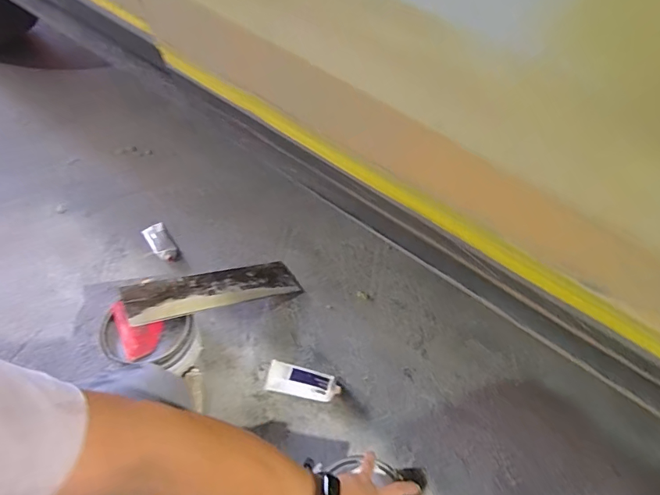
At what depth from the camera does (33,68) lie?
1.083 m

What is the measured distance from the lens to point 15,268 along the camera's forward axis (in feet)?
2.817

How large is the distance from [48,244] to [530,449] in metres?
1.006

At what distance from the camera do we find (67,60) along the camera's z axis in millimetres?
1092

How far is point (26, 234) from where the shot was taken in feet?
2.919

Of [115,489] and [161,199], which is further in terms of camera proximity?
[161,199]

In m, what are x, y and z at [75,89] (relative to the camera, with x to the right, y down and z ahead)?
(-0.646, -0.401, 1.103)

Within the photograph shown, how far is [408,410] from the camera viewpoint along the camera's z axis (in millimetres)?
801

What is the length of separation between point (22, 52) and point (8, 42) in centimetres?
4.0

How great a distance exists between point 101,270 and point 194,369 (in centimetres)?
29.1

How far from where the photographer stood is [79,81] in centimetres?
110.9

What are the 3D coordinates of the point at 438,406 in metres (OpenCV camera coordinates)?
(0.203, 0.297, 0.811)

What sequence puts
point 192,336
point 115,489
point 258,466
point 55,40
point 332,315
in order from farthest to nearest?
point 55,40
point 332,315
point 192,336
point 258,466
point 115,489

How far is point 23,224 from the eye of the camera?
0.898 metres

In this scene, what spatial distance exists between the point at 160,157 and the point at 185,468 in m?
0.847

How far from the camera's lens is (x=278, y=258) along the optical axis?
93.2 cm

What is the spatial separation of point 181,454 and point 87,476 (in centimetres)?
6.7

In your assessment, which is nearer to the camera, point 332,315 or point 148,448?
point 148,448

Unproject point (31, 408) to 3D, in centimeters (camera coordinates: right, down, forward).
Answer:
(-19.0, 10.2, 27.6)

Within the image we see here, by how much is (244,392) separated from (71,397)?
515mm

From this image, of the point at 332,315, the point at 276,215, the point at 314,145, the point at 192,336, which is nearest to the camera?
the point at 314,145

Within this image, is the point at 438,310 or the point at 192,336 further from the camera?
the point at 438,310

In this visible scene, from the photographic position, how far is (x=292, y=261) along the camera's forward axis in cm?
93.3
